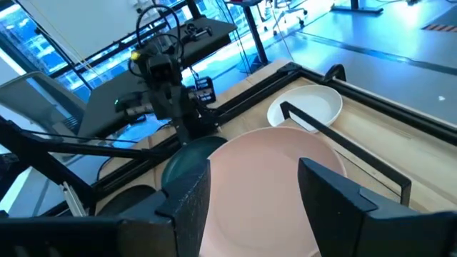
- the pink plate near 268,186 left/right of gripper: Right.
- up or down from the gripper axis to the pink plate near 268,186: Down.
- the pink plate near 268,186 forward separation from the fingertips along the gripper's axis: 15.9cm.
